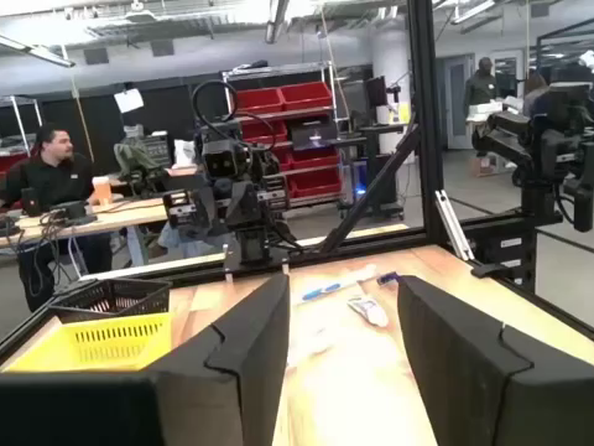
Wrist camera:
closest to cam between the surface at column 433, row 177 and the surface at column 97, row 108? Use a full sentence.
Answer: From the camera's viewpoint, the closer of the surface at column 433, row 177 and the surface at column 97, row 108 is the surface at column 433, row 177.
The surface at column 126, row 271 is how far from the camera? [centimetres] Use a full sentence.
Answer: From where the picture was taken, the surface at column 126, row 271 is about 88 cm away.
Let me check the distance from the surface at column 51, row 104 to the surface at column 40, row 20. [centimetres] Use a full sentence.
Answer: The surface at column 40, row 20 lies at a distance from the surface at column 51, row 104 of about 86 cm.
Distance of the surface at column 182, row 46 from the lens? [centimetres] Use a full sentence.
Answer: Along the camera's viewing axis, the surface at column 182, row 46 is 455 cm out.
Please tell me the depth of the surface at column 51, row 104 as seen from the camera. [centimetres] Use a full sentence.
Answer: Looking through the camera, the surface at column 51, row 104 is about 439 cm away.
How far apart, point to point, are the surface at column 126, row 271 and the surface at column 97, row 108? [centimetres] Use a full sentence.
Answer: The distance of the surface at column 126, row 271 from the surface at column 97, row 108 is about 424 cm.
